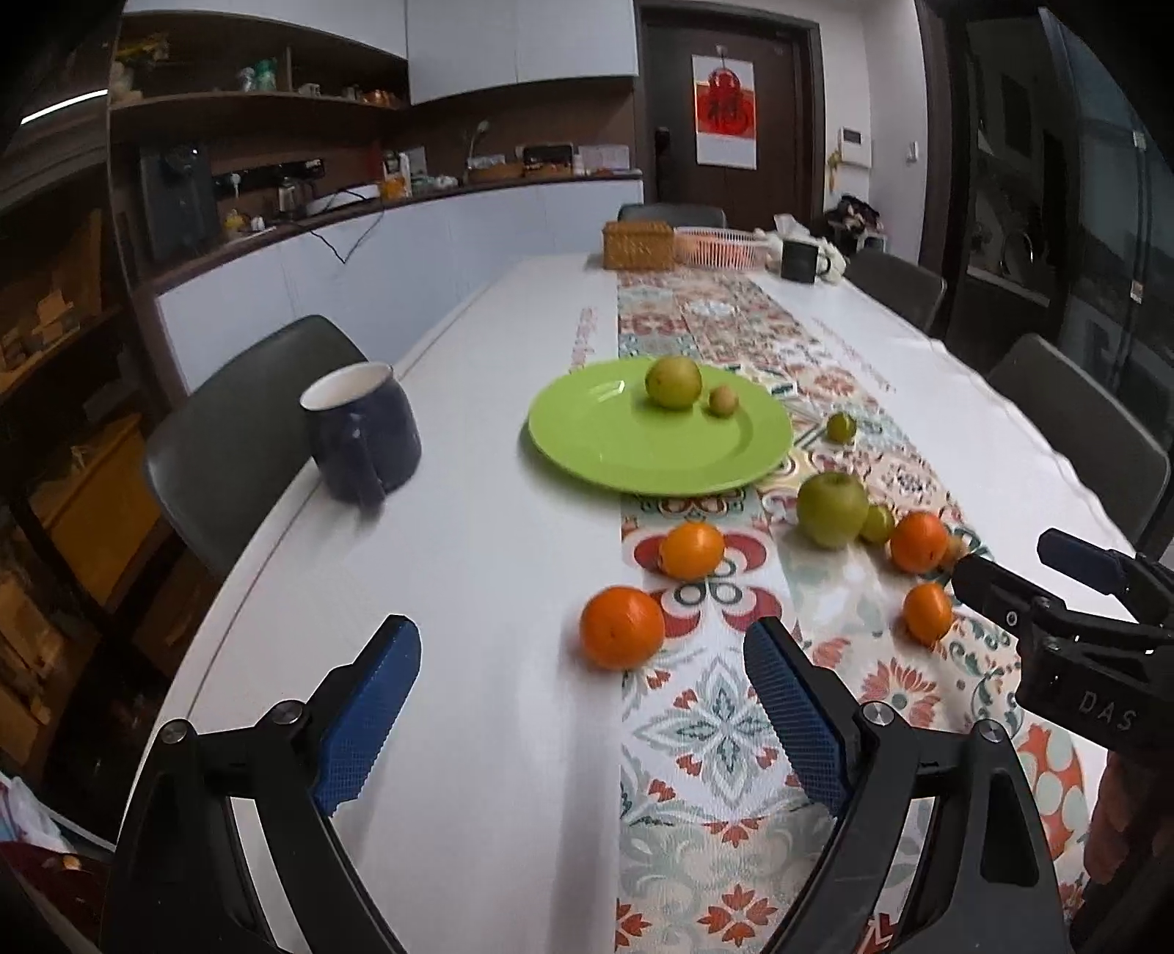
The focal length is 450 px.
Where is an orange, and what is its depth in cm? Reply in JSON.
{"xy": [621, 624], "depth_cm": 19.6}
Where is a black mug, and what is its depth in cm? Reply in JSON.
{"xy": [800, 263], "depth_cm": 82.4}
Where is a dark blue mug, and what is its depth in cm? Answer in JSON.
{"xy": [360, 425], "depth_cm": 28.7}
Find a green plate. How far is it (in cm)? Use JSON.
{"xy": [596, 422], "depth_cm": 38.6}
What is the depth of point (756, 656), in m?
0.105
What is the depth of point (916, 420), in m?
0.388
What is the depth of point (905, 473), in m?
0.319
